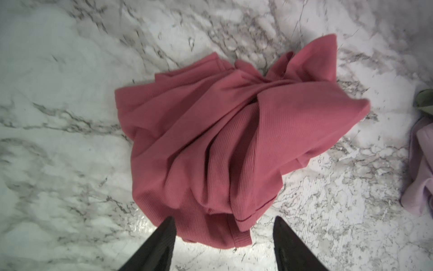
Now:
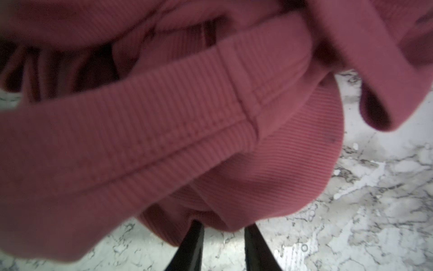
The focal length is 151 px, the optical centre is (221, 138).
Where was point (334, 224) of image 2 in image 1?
[337, 172]
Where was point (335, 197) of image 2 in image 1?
[339, 159]
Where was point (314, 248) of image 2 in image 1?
[328, 181]
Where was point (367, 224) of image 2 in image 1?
[350, 175]
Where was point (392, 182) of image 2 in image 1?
[361, 158]
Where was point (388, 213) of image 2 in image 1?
[358, 172]
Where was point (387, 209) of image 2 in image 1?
[358, 169]
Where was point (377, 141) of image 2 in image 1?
[357, 138]
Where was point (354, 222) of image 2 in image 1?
[345, 173]
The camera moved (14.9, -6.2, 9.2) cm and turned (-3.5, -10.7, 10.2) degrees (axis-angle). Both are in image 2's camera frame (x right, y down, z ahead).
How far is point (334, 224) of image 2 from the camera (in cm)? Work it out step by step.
Same point in image 1: (337, 172)
Lens distortion: small, but non-square pixels can throw off triangulation
Estimated depth ≈ 11.5 cm
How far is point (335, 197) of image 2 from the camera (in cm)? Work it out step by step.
Same point in image 1: (339, 159)
Lens distortion: small
Without the rotation = (339, 159) rotated by (3.5, 10.7, -10.2) degrees = (394, 125)
Shift in y = 125 − 197 = -72 px
Pixels from centre = 125 − 138 = -13 px
Depth = (focal length × move down − pixels from centre × move ahead) / shift = (151 × (-6.2) − (-13) × 9.2) / (-72) = (-936.2 − (-119.6)) / (-72) = -816.6 / (-72) = 11.3 cm
